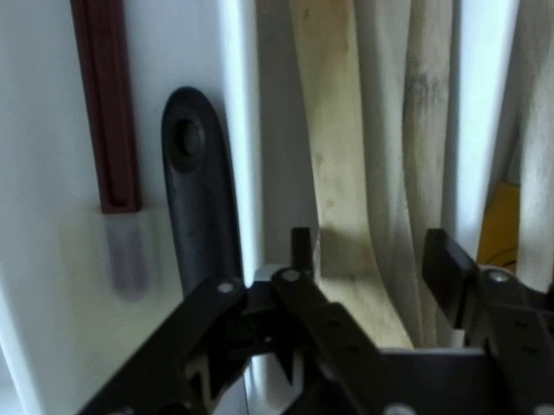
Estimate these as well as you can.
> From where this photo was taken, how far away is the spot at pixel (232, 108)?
0.155 m
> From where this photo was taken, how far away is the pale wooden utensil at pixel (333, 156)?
0.160 m
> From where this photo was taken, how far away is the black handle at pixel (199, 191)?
0.173 m
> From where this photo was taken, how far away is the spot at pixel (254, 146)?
0.153 m
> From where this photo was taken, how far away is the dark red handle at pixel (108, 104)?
0.171 m
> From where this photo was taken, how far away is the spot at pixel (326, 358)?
0.084 m
